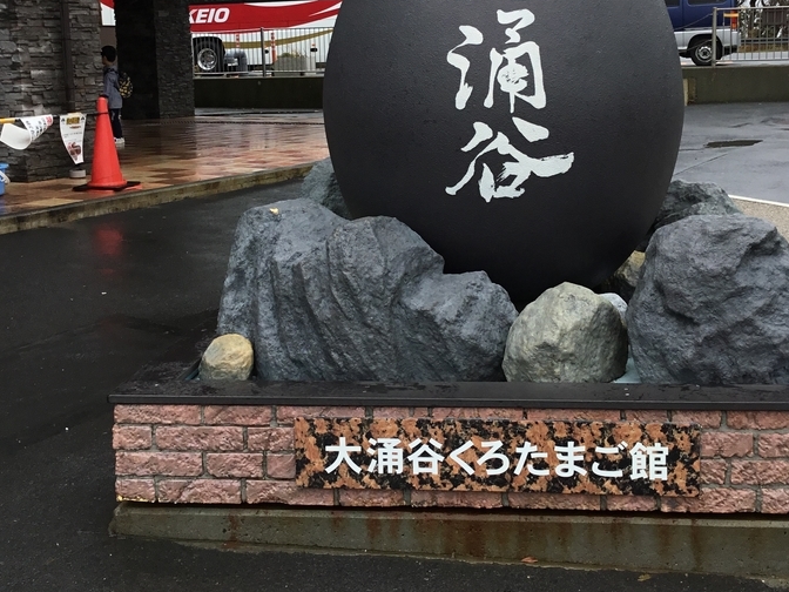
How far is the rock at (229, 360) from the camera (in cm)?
283.0
